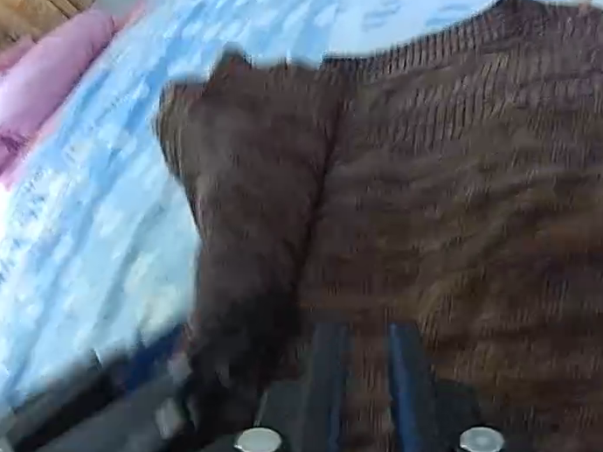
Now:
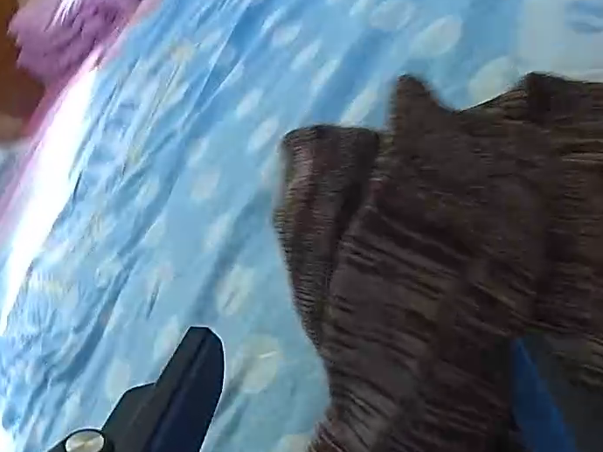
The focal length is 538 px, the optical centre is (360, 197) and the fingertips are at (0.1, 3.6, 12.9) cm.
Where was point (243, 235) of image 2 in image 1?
[142, 236]
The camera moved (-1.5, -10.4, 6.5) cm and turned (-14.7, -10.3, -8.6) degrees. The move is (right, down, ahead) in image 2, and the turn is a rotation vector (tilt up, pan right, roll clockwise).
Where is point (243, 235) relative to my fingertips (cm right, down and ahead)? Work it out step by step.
Match in image 1: (142, 236)
Lens distortion: large, but it has little effect on this depth
Corrected for the turn = (142, 236) rotated by (14.7, 10.3, 8.6) degrees = (252, 73)
Disparity in y = 73 - 235 = -162 px
Pixels from centre = 73 - 197 = -124 px
Depth = (focal length × move down - pixels from centre × move ahead) / disparity = (538 × (-10.4) - (-124) × 6.5) / (-162) = (-5595.2 - (-806)) / (-162) = -4789.2 / (-162) = 29.6 cm
Right of the camera = (x - centre x) × depth / focal length = (243 - 360) × 29.6 / 538 = -6.4 cm
Down from the camera = (y - centre y) × depth / focal length = (235 - 197) × 29.6 / 538 = 2.1 cm
Offset = (right, down, depth) - fingertips = (-6.4, 2.1, 29.6) - (0.1, 3.6, 12.9) = (-6.5, -1.5, 16.7) cm
Between the fingers? no
